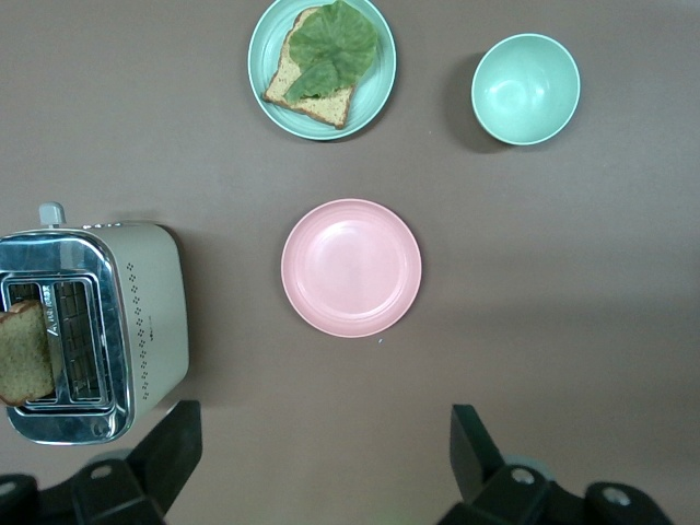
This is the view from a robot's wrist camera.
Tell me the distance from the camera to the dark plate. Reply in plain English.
No dark plate in view, so I can't say.
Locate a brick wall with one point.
There isn't a brick wall in this view.
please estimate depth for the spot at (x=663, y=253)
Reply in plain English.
60.6 cm, roughly.
